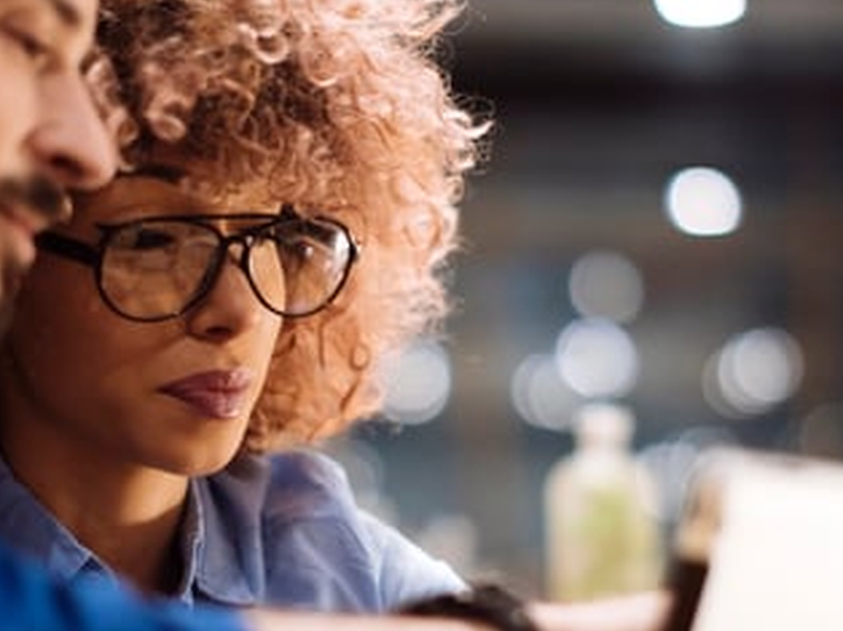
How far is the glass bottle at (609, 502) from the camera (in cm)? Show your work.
Endpoints: (600, 402), (604, 597)
True size ≈ 36.3 cm
Size in pixels = √((604 − 600)² + (597 − 402)²) = 195 px
Focal length ≈ 2080 px
Distance from the camera = focal length × true size ÷ size in pixels = 2080 × 36.3 ÷ 195 = 387.2 cm
